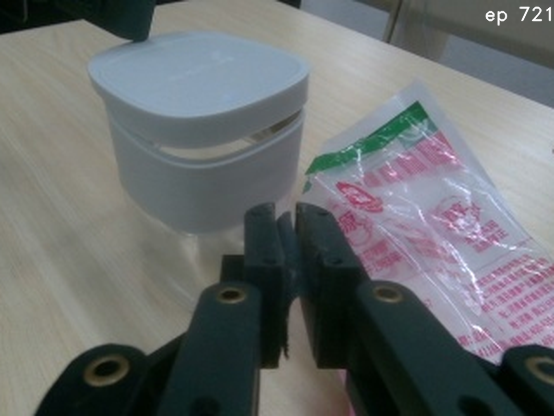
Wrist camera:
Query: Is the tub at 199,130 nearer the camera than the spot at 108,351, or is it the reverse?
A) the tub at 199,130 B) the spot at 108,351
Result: B)
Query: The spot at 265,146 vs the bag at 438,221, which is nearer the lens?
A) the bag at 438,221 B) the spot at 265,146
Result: B)
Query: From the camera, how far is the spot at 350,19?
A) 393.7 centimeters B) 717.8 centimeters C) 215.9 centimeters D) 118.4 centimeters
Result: C)
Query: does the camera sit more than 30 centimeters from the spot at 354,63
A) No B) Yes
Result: B)
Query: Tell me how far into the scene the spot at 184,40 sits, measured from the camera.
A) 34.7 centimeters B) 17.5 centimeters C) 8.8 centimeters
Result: B)
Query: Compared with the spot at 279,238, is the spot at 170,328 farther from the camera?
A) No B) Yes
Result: B)
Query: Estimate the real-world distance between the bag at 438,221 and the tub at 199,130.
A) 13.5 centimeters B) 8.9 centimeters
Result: A)
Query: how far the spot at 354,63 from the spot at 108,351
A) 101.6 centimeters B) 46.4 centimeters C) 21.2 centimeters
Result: B)
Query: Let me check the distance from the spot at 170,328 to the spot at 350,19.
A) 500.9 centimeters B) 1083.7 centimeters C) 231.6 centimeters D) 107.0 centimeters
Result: C)
